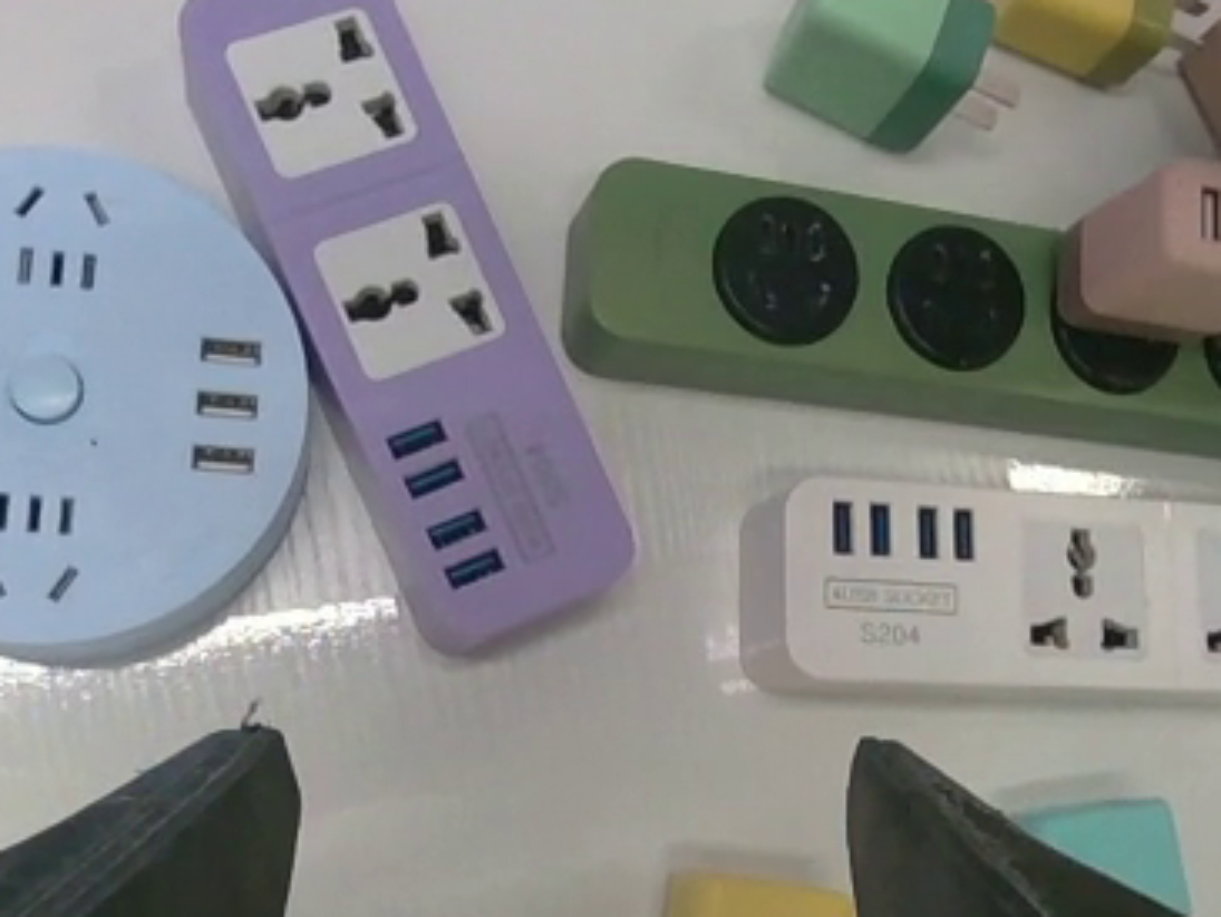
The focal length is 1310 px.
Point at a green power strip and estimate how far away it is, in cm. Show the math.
Location: (858, 299)
Edge pixels: (1002, 428), (1029, 226)
Size in pixels = √((1029 − 1002)² + (428 − 226)²) = 204 px
Real size ≈ 5.1 cm
Distance from the camera = focal length × real size / size in pixels = 1310 × 5.1 / 204 = 32.7 cm
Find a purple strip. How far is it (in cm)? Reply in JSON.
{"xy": [413, 299], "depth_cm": 29.4}
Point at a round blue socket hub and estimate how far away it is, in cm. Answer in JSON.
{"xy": [41, 420], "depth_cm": 27.0}
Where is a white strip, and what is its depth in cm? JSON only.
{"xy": [1045, 587], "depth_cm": 31.7}
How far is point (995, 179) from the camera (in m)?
0.36
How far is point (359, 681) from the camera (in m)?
0.31
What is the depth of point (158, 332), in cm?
27.8
